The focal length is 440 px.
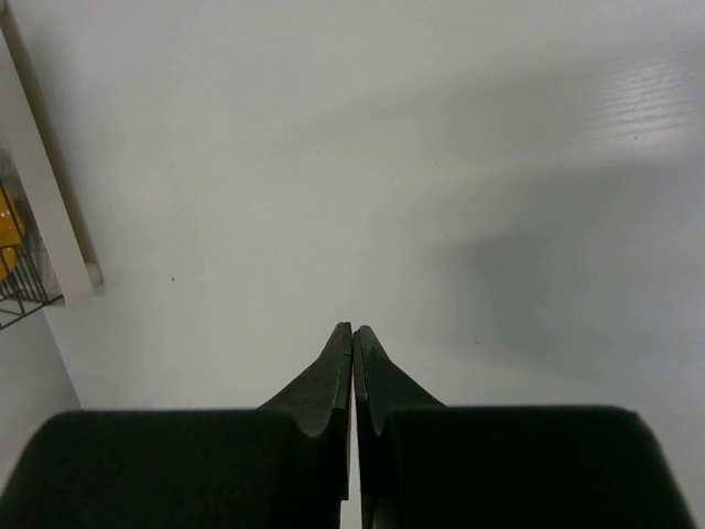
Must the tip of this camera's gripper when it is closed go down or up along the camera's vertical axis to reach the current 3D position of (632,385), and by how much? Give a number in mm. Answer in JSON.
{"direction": "down", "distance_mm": 33}

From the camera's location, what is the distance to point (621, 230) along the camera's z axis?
0.186 metres

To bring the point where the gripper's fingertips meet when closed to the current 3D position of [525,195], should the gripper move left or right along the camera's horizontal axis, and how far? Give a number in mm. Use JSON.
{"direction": "right", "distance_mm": 82}

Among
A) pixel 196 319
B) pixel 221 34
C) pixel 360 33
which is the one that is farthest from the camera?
pixel 196 319

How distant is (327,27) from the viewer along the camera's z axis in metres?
0.242

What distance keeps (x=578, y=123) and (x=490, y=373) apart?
138mm

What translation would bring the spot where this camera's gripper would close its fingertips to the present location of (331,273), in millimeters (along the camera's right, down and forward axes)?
(-17, -19, 149)

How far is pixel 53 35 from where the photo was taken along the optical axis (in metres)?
0.429

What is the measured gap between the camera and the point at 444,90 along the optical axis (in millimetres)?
215

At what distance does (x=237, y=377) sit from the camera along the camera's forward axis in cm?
41.4

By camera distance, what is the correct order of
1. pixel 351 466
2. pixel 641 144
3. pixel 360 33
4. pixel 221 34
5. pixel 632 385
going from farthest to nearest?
pixel 221 34 > pixel 360 33 > pixel 632 385 > pixel 641 144 > pixel 351 466

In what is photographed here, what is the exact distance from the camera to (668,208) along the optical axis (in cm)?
17.4

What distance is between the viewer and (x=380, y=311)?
0.281 metres

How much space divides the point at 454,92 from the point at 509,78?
1.07 inches

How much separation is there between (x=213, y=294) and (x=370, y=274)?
0.186 m

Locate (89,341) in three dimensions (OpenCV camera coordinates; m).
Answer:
(-0.405, 0.107, 0.643)

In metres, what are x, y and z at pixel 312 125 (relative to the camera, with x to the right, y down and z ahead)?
(-0.030, -0.090, 0.270)

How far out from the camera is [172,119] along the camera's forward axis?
0.354 meters

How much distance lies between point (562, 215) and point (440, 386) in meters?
0.129

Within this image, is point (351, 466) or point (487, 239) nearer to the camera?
point (351, 466)

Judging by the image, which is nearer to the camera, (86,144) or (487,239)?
(487,239)

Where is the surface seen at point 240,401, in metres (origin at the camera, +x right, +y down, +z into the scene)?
(-0.118, 0.130, 0.426)

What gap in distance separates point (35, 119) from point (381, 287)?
0.504 m

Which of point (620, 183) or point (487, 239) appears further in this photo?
point (487, 239)

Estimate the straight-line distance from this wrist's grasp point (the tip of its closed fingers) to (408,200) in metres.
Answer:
0.118

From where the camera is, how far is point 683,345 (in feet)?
0.606

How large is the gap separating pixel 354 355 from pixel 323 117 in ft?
0.623
